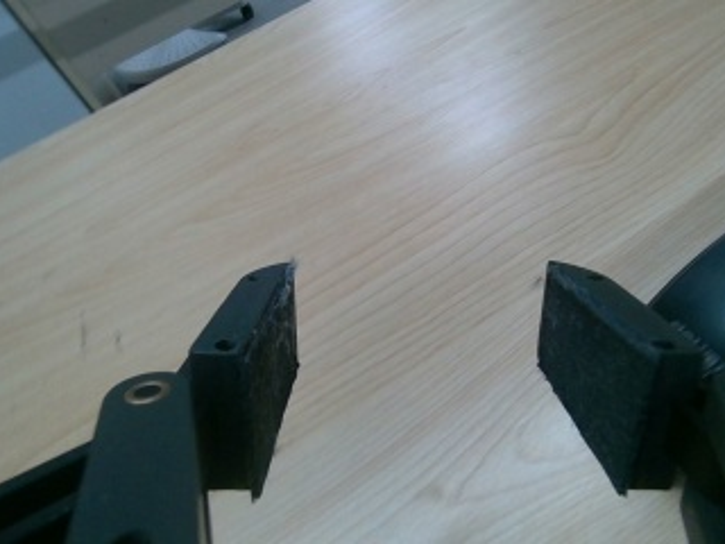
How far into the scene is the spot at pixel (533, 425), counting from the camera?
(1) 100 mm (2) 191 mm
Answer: (2) 191 mm
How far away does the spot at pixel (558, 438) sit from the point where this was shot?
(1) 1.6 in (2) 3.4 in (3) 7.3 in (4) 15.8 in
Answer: (3) 7.3 in
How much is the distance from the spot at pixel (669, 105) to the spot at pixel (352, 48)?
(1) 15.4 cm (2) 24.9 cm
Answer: (2) 24.9 cm
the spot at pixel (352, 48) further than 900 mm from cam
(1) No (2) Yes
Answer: (1) No
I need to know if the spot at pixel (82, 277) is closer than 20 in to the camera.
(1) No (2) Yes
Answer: (2) Yes
